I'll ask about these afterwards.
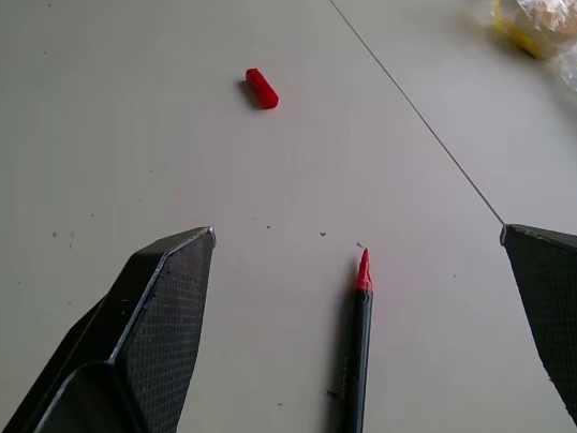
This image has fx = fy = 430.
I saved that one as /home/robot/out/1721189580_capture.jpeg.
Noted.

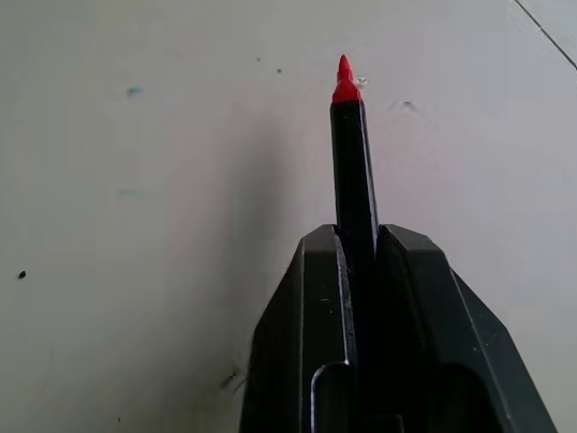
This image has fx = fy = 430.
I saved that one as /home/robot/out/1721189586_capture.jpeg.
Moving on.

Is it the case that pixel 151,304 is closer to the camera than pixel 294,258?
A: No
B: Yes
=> A
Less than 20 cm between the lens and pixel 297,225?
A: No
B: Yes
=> B
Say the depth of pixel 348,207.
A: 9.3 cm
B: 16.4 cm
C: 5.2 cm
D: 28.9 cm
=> A
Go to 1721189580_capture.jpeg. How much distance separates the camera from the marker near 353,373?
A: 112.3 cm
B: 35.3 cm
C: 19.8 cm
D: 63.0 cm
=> C
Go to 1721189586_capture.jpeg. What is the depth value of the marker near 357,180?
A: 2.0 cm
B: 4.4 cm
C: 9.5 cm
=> C
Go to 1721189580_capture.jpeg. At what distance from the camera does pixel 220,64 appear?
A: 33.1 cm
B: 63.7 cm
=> A
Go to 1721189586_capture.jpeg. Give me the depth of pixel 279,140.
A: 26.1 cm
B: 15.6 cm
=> B
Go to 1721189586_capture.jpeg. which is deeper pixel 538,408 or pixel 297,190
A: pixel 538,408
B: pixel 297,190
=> B
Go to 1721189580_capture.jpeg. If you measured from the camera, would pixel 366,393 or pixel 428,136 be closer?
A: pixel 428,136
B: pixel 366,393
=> B
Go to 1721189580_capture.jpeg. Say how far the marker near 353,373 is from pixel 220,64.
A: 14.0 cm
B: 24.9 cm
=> B
